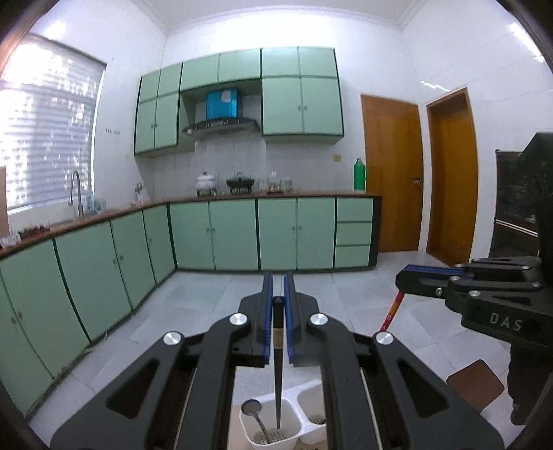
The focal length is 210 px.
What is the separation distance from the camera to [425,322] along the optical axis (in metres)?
1.108

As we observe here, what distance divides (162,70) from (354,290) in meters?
3.128

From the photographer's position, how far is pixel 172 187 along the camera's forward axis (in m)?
2.484

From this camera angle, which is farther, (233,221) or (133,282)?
(233,221)

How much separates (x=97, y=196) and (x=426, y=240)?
3.878 m

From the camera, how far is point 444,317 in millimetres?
1085

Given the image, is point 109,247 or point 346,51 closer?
point 109,247

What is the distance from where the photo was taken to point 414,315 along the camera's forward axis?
1.210m

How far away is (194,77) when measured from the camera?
174.7 centimetres

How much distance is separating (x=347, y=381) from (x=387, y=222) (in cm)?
277.8

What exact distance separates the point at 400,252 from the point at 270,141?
2.146 metres

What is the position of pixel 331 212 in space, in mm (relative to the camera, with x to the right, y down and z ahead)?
(498, -137, 1908)

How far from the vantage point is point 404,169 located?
7.540ft

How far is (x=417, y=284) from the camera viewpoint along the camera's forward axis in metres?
0.113

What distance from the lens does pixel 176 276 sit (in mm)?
2023

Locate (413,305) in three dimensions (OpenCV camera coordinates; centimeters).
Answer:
(106.7, 61.2, 133.4)

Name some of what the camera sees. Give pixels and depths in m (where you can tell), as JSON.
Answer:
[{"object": "white utensil caddy", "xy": [294, 391], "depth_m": 0.235}, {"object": "metal spoon", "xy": [254, 412]}]

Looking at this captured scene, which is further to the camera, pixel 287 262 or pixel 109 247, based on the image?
pixel 287 262
